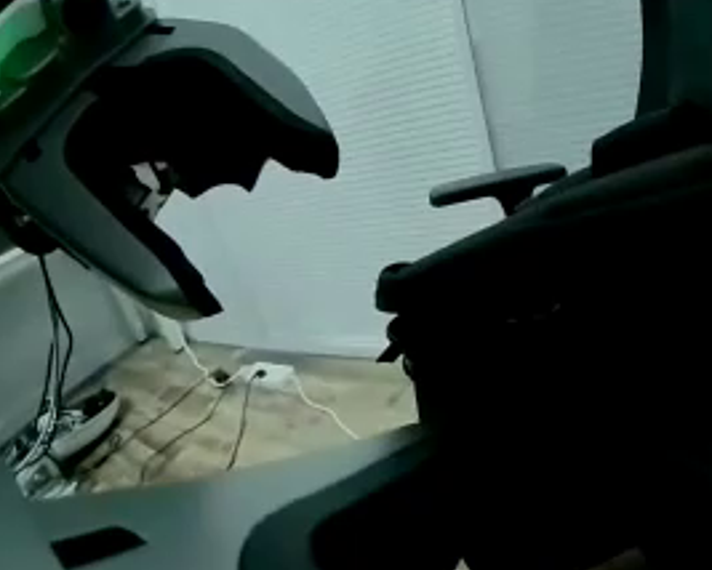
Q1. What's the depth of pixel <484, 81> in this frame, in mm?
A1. 843

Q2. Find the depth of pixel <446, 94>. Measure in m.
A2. 0.915

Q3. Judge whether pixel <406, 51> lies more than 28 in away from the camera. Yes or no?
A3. Yes

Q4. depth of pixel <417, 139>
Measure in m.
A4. 1.022

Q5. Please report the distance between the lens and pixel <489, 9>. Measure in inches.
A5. 29.7

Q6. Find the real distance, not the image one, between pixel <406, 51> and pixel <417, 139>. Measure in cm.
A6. 22.8

